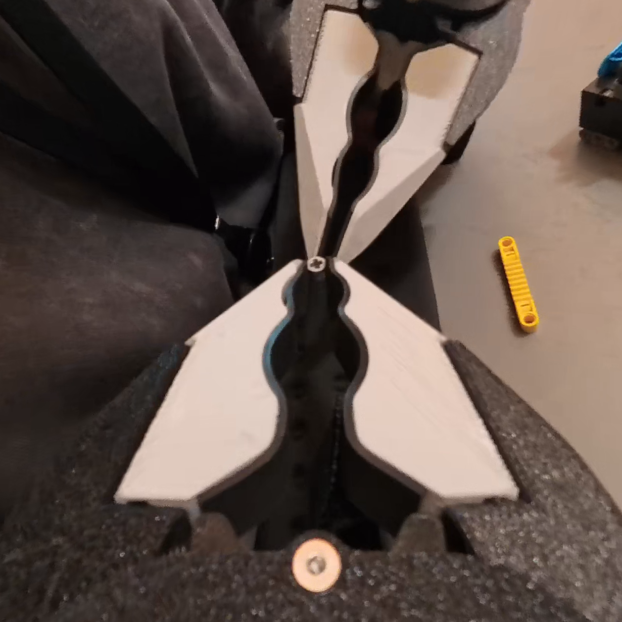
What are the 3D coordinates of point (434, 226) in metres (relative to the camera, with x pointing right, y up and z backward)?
(0.079, 0.054, -0.253)

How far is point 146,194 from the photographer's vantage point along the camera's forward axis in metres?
0.193

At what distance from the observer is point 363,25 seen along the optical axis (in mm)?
159

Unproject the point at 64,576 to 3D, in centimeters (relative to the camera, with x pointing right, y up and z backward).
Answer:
(-3.3, -3.5, -5.6)

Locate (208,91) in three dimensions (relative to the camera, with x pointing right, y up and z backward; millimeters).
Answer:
(-54, 120, -221)

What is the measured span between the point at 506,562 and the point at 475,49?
175mm

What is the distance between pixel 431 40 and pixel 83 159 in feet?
0.499

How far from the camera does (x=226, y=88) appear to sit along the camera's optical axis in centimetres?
23.5

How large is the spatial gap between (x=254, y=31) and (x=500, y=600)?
1.038 ft

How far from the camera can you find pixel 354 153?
24.0 centimetres

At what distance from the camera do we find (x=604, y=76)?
21.0 cm

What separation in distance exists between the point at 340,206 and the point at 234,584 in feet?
0.790

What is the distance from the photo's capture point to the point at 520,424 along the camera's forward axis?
0.244 feet

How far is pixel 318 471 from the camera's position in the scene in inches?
7.35

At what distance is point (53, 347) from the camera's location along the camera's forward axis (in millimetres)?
151

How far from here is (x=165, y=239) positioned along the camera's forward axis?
19.8 cm
